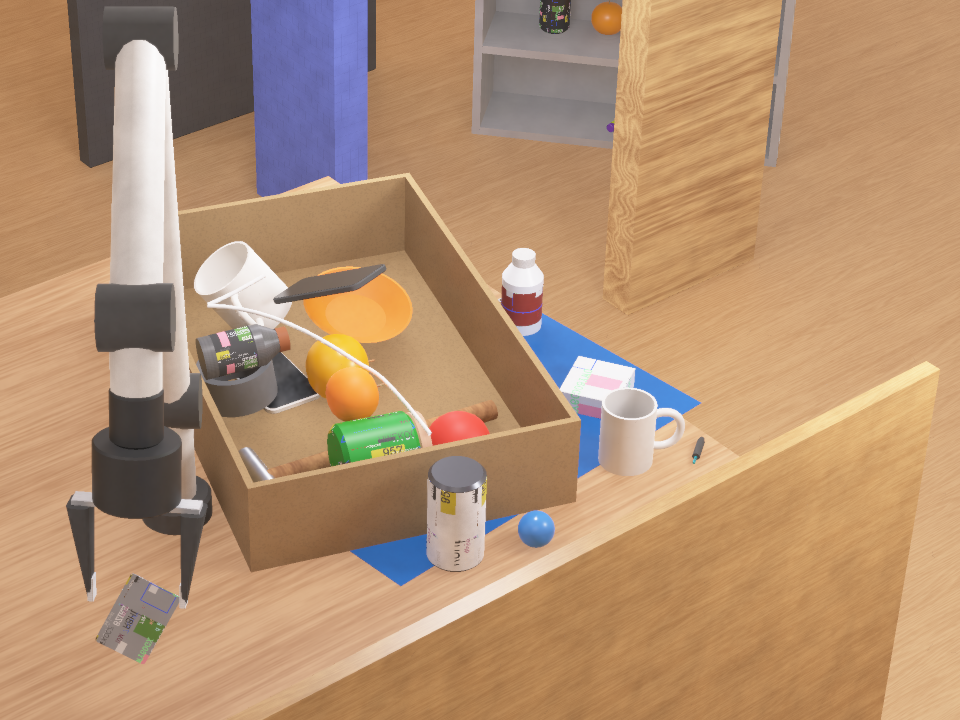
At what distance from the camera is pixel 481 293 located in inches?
115.05

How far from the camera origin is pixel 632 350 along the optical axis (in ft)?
13.493

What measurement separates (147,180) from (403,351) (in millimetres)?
864

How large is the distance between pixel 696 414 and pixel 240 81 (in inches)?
52.27

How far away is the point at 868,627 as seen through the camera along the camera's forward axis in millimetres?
2694

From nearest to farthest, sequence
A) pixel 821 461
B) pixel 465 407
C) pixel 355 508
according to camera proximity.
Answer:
pixel 821 461 < pixel 355 508 < pixel 465 407

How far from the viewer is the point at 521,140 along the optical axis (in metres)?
4.725

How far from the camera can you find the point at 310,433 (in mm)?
2852

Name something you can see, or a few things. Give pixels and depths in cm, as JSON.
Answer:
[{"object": "mug", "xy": [236, 274], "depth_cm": 302.4}, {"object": "can", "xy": [456, 513], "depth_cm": 259.2}]

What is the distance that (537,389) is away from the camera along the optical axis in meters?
2.788

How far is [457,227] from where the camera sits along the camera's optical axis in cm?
444.0

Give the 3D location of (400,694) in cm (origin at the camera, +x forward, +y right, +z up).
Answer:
(216.6, -7.4, -31.2)

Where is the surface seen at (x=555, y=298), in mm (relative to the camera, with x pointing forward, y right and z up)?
(4245, 138, 112)

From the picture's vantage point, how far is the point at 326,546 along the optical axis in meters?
2.656

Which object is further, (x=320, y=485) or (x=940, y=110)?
(x=940, y=110)

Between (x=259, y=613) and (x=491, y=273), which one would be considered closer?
(x=259, y=613)

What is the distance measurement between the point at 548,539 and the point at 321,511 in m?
0.264

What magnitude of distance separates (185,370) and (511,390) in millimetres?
476
